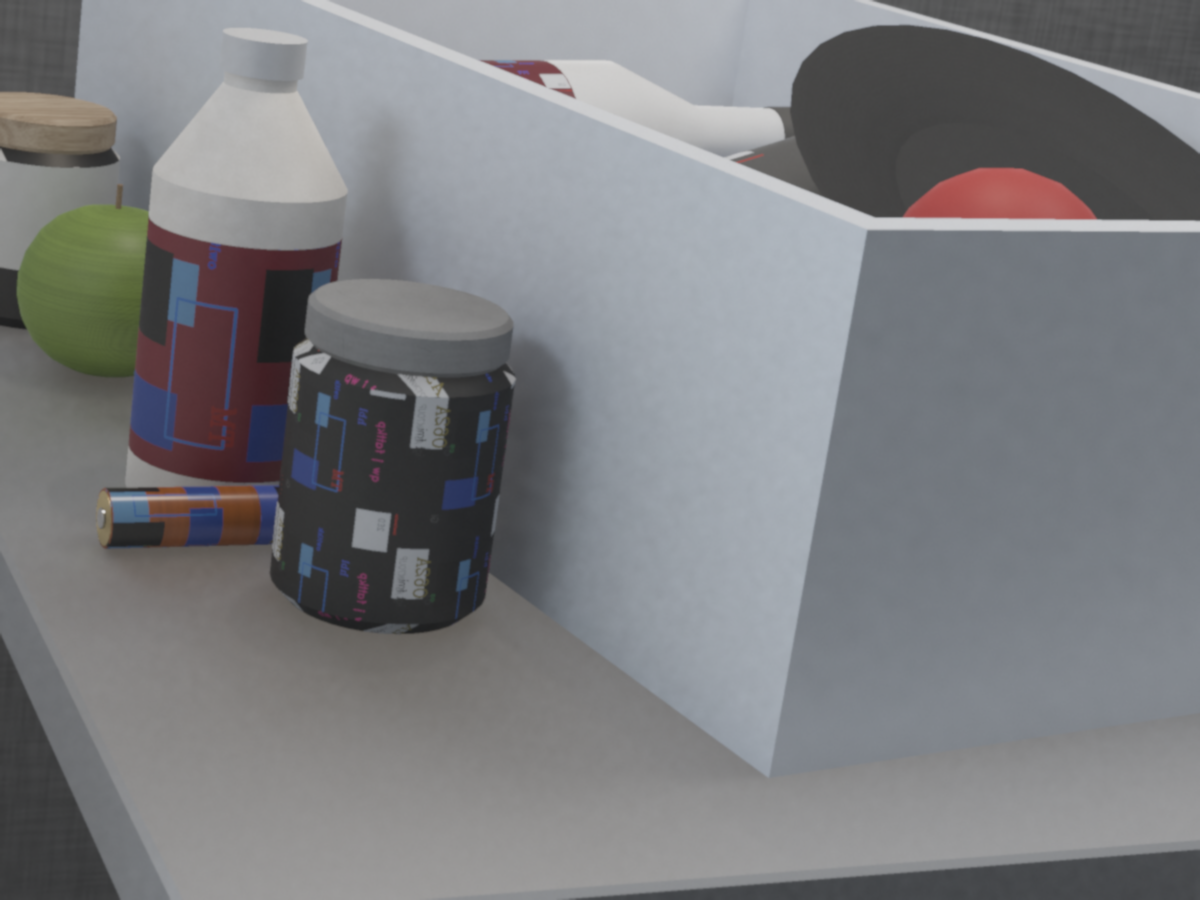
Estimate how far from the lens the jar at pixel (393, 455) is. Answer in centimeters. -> I'd say 76.0 centimetres.
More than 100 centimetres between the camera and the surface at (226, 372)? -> no
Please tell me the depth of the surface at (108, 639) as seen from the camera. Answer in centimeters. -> Maybe 74.8 centimetres.
